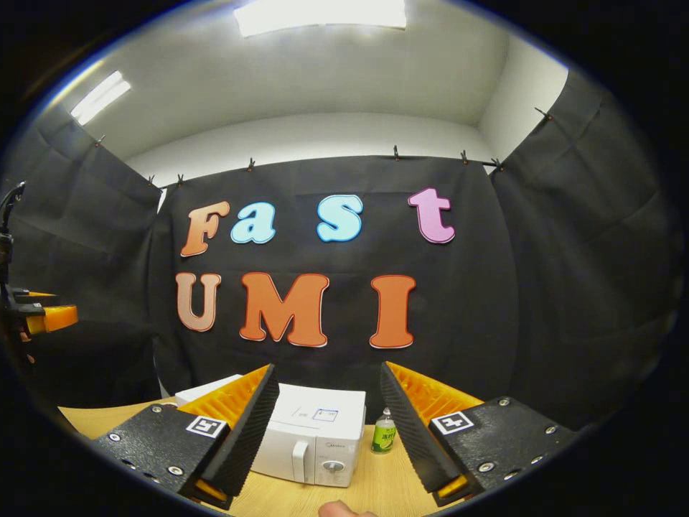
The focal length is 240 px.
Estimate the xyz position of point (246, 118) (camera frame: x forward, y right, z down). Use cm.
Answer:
(166.7, -91.5, -157.9)

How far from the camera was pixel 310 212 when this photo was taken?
91.6cm

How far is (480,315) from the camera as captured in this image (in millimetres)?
727

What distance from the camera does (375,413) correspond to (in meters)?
0.65

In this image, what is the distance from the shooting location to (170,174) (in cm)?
147.4

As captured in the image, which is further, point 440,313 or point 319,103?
point 319,103

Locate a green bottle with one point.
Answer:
(383,436)

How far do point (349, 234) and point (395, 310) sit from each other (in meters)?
0.36

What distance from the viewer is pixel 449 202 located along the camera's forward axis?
888mm

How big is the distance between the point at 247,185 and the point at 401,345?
1.03m

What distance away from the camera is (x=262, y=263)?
0.86 meters

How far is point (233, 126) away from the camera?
163.0cm

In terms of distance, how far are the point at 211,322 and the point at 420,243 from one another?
0.92 metres

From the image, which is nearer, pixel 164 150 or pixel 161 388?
pixel 161 388

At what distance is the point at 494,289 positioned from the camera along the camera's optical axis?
745 millimetres

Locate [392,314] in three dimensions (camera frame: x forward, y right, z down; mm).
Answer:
(767, 170, 223)

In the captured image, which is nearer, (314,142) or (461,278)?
(461,278)

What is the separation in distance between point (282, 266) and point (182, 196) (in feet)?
2.57
